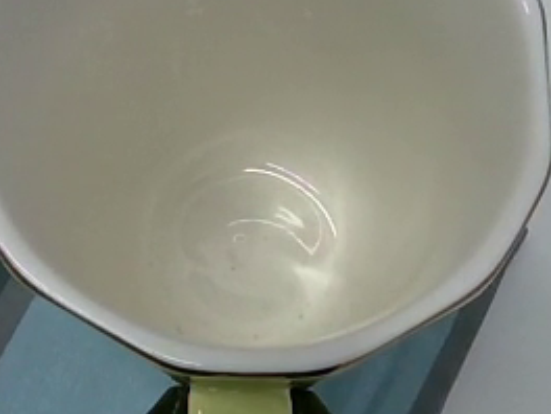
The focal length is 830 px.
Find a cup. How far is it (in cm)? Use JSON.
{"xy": [253, 134], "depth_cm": 15.1}
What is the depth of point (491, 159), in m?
0.12
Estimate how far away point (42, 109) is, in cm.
12.1
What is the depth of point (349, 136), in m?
0.14
